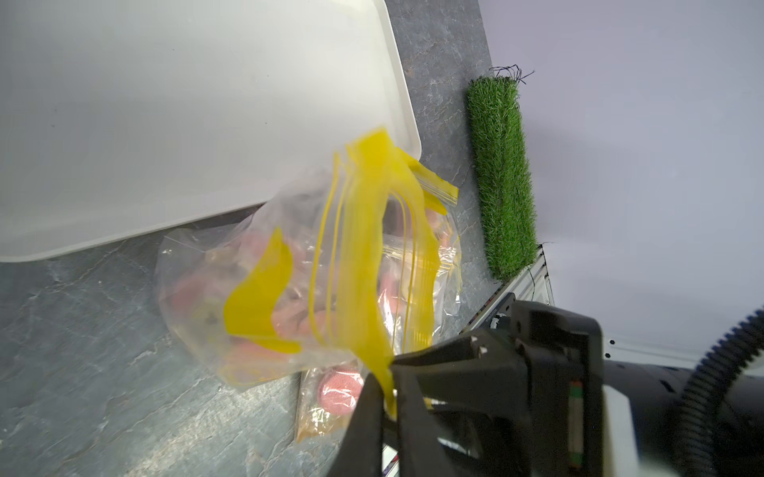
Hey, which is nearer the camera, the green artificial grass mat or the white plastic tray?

The white plastic tray, I think.

